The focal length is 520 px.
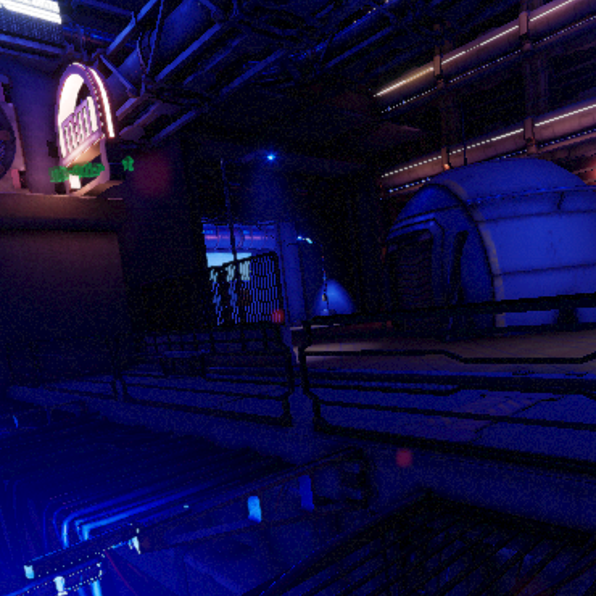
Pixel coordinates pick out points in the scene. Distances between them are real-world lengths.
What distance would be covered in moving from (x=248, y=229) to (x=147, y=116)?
28669 mm

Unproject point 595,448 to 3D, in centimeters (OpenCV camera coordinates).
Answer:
(268, 136, 430)

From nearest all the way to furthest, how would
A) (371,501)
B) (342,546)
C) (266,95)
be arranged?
(342,546), (371,501), (266,95)

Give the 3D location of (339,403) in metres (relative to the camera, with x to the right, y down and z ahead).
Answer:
(0.45, 1.14, 5.31)

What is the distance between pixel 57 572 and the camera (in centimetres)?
303

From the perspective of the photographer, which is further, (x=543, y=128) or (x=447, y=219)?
(x=543, y=128)

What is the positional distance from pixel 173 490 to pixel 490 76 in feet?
96.9

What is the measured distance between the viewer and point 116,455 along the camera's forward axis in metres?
6.85

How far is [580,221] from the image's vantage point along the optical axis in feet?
46.3

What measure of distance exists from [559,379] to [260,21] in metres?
11.7

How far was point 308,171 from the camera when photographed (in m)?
32.7

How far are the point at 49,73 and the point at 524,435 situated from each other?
2182 centimetres

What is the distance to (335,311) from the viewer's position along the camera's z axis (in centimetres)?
3707

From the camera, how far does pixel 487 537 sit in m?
3.47

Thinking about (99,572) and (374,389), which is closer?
(99,572)

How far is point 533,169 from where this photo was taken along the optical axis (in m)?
15.0

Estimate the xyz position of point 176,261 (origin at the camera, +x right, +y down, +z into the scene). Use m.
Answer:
(-5.27, -1.37, 23.70)

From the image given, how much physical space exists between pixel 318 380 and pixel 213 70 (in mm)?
10650

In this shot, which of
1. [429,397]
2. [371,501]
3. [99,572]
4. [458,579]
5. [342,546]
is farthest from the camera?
[429,397]

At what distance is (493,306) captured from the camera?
3.88 m

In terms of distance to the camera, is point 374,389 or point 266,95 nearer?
point 374,389

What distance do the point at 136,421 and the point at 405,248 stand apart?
11507 millimetres

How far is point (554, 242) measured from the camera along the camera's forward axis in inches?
542
